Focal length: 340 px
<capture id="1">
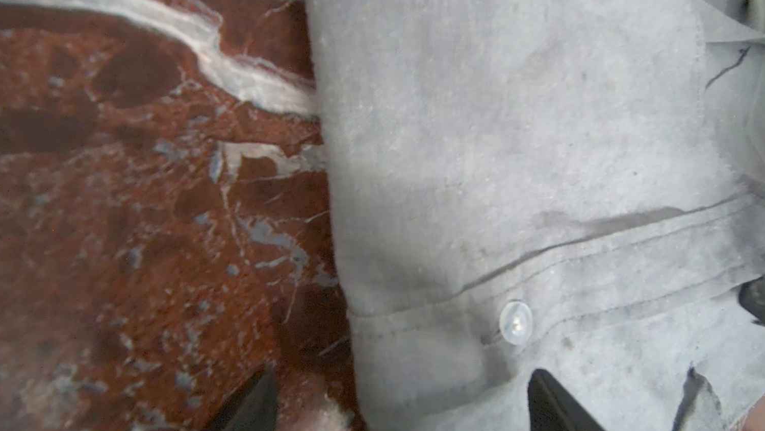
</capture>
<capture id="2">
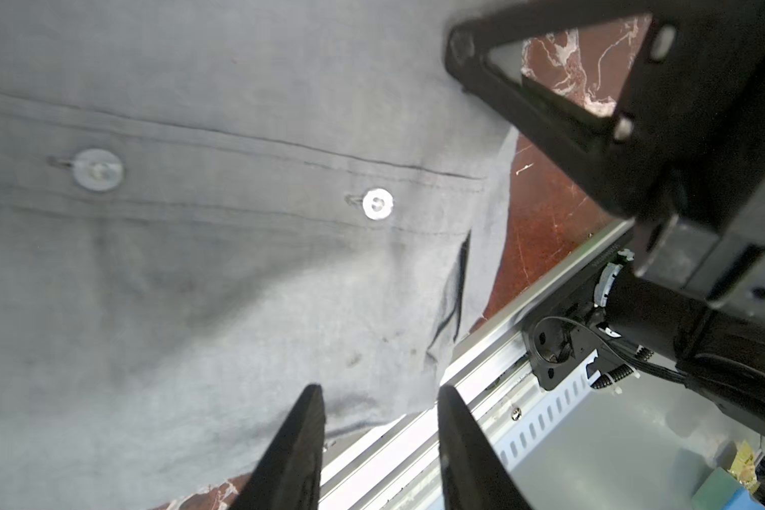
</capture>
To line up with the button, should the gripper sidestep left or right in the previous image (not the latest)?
right

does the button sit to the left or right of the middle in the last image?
left

